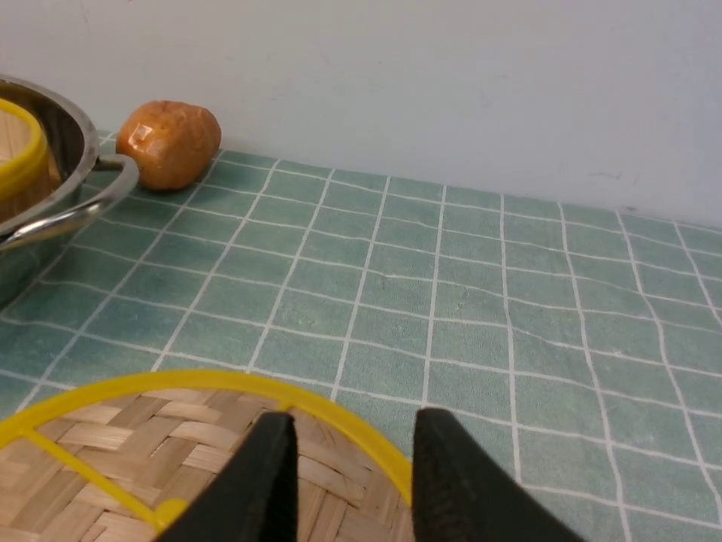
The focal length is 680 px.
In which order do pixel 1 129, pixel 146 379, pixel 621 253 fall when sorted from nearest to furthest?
1. pixel 146 379
2. pixel 1 129
3. pixel 621 253

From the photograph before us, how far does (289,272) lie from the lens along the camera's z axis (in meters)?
0.463

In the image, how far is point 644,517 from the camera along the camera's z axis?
12.74 inches

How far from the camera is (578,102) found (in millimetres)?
559

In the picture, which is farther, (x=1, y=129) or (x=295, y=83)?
(x=295, y=83)

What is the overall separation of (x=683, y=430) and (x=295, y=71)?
39.5 centimetres

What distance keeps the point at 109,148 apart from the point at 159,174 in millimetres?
106

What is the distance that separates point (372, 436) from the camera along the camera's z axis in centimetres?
32.4

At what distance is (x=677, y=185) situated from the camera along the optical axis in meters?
0.588

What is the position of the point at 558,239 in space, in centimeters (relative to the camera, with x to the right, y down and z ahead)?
(15.8, -2.6, 55.6)

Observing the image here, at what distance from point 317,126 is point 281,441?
0.525 meters

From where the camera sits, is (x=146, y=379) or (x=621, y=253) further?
(x=621, y=253)

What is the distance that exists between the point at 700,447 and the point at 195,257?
32.5 cm

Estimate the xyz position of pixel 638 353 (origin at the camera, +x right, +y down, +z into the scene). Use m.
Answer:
(0.174, 0.052, 0.436)

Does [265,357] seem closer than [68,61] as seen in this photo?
Yes

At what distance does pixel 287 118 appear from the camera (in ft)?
1.971

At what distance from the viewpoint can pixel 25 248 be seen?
36.1 centimetres

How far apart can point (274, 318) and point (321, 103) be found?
0.244 metres

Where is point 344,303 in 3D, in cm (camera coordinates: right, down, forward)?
(-1.1, 2.1, 44.0)

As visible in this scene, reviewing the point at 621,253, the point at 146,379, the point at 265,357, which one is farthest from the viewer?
the point at 621,253

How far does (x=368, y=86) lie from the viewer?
57.4 cm

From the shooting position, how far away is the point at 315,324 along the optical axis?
417mm

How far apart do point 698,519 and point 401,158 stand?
14.76 inches
